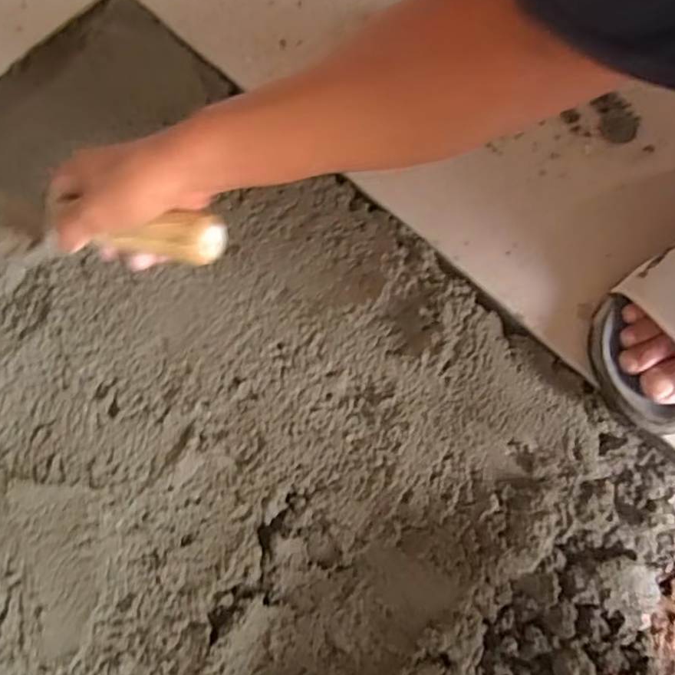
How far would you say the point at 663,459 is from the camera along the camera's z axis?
0.505 metres

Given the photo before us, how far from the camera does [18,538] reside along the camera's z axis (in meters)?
0.436

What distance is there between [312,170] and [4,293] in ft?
1.039

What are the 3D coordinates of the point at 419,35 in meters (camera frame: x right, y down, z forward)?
(0.039, -0.150, 0.291)

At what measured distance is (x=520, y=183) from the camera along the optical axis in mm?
541

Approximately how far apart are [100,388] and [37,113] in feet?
0.936

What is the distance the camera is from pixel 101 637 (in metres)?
0.427

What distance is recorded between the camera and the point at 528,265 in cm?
52.3

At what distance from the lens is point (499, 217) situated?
532 millimetres

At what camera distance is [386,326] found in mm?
503

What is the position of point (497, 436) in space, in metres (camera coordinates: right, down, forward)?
(0.124, 0.078, 0.489)

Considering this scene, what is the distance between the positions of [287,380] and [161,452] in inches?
4.58

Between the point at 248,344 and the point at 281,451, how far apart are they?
9.3cm

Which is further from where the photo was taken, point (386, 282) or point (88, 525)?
point (386, 282)

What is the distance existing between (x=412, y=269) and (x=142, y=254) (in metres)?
0.235

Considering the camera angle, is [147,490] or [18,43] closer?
[147,490]

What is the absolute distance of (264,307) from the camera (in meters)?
0.501

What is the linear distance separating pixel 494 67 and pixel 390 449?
29.2 cm

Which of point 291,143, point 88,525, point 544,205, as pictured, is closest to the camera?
point 291,143

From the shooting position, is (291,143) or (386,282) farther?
(386,282)

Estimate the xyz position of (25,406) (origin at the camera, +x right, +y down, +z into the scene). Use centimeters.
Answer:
(-26.1, 5.7, 46.7)

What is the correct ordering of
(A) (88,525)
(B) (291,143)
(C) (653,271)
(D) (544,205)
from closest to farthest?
(B) (291,143) → (A) (88,525) → (C) (653,271) → (D) (544,205)

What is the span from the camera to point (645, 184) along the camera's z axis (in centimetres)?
54.8
